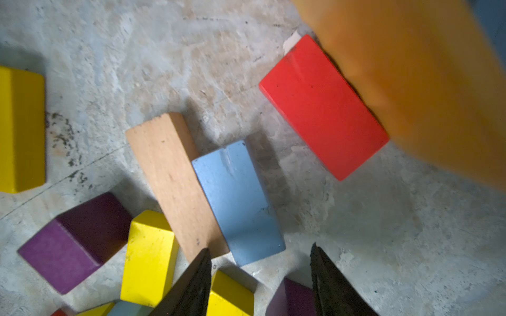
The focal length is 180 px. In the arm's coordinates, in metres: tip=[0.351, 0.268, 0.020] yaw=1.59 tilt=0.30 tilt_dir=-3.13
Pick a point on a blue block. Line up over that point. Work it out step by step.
Blue block: at (225, 170)
Spot straight below the gripper: (258, 257)
Offset right in the image ≈ -0.016 m
Offset up in the image ≈ 0.045 m
Image right, in the arm's axes = (cos(yaw), sin(yaw)) = (cos(1.59), sin(1.59)) = (-0.019, 1.000)
Image up, in the arm's axes = (-sin(yaw), cos(yaw)) = (-1.000, -0.019)
Move = offset right × image right + offset up × image up = -0.016 × (-0.019, 1.000) + 0.045 × (-1.000, -0.019) = (-0.045, -0.017) m
New position = tip + move = (0.351, 0.268) + (-0.045, -0.017) = (0.306, 0.251) m
Distance to move = √((-0.045)² + (-0.017)²) = 0.048 m
Lined up already (within 0.02 m)? 0.048 ≥ 0.02, so no
